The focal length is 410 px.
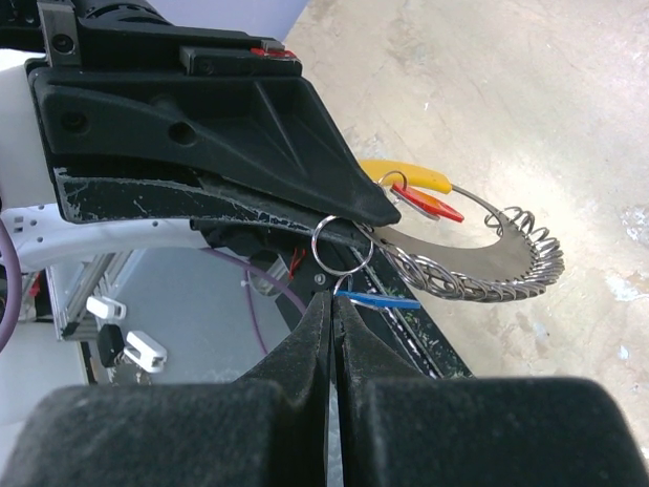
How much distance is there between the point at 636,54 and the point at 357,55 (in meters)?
0.304

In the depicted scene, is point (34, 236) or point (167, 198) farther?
point (34, 236)

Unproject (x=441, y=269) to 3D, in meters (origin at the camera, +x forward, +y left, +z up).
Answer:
(0.146, -0.042, -0.009)

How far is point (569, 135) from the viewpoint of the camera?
1.144 ft

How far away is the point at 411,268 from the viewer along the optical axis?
146 millimetres

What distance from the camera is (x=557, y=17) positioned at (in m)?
0.370

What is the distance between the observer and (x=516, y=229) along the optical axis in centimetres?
23.0

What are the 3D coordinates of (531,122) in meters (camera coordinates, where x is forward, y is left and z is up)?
(0.372, -0.189, 0.111)

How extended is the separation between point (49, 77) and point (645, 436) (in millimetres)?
404

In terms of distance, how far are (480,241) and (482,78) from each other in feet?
0.543

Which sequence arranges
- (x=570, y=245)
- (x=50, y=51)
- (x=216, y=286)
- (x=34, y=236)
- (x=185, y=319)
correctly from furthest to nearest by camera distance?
(x=185, y=319) > (x=216, y=286) > (x=34, y=236) > (x=570, y=245) > (x=50, y=51)

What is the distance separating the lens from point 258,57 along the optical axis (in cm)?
17.0

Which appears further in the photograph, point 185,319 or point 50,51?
point 185,319

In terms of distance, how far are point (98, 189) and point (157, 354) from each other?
1.986ft

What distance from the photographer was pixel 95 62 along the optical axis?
5.83 inches

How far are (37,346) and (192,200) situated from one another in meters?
2.090

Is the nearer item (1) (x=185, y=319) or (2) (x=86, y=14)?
(2) (x=86, y=14)

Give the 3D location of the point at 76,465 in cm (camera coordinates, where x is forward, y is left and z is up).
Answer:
(3.0, 1.8, -1.6)

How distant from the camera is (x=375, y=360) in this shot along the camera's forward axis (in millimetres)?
80

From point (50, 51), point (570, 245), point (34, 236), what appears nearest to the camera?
point (50, 51)

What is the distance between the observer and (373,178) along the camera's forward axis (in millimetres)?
195

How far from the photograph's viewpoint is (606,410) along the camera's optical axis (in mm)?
32

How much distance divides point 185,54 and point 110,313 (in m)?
0.781
